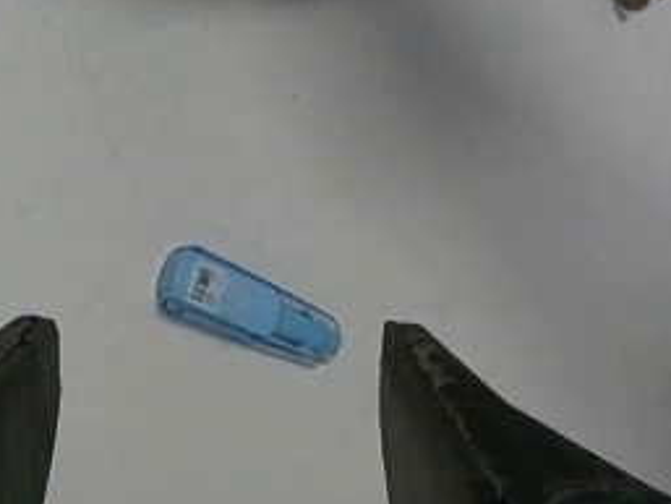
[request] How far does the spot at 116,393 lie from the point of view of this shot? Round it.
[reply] About 14 inches from the camera.
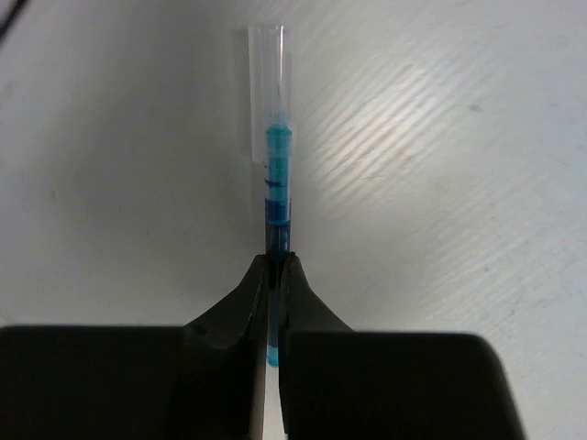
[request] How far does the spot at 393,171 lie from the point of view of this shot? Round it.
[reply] About 6 inches from the camera.
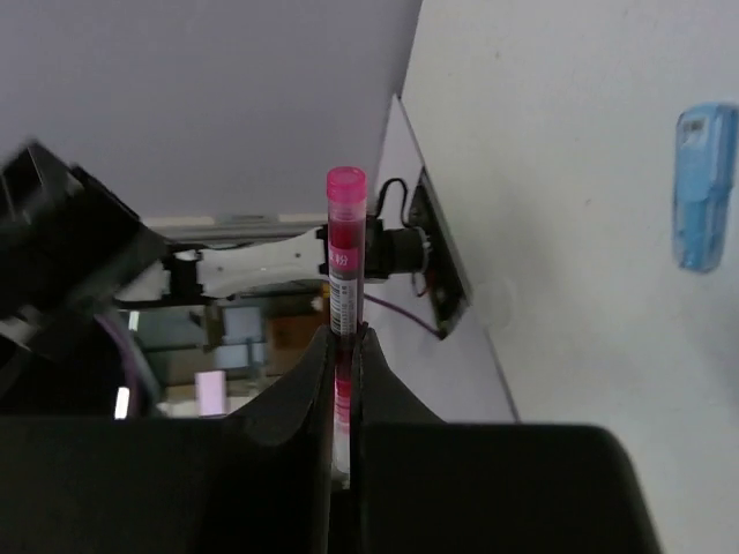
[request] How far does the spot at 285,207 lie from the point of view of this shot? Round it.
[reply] About 37 inches from the camera.
